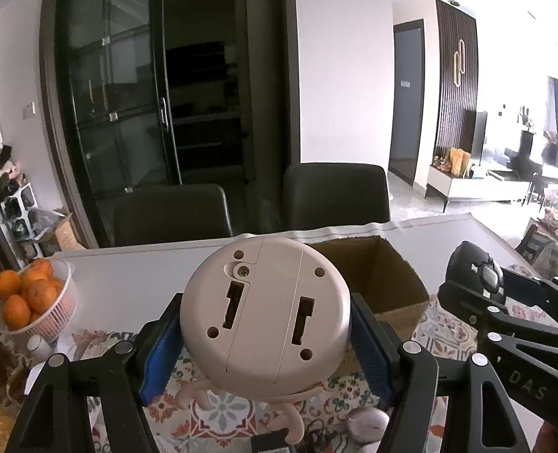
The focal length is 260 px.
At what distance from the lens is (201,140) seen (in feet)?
8.337

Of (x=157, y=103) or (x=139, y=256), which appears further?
(x=157, y=103)

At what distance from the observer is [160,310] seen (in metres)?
0.442

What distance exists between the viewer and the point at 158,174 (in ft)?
4.791

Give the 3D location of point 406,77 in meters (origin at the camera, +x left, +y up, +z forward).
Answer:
(-1.819, 2.098, 2.835)

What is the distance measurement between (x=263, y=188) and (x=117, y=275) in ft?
4.245

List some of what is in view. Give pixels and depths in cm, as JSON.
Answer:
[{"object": "round pink gadget", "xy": [265, 314], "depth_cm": 8.7}, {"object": "box", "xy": [386, 281], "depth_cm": 37.1}]

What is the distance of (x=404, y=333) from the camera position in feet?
0.883

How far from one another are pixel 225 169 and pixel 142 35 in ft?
6.123

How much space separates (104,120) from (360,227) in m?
1.553

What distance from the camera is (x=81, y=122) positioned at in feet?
3.835

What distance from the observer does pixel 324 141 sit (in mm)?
1401

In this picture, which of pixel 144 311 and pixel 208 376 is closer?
pixel 208 376

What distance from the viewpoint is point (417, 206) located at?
2.464 meters

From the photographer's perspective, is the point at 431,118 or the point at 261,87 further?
the point at 431,118

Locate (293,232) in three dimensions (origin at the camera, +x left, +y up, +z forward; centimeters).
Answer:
(-3.9, -1.6, 67.2)

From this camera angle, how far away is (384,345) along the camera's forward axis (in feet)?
0.245

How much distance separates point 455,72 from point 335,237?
8.650 feet
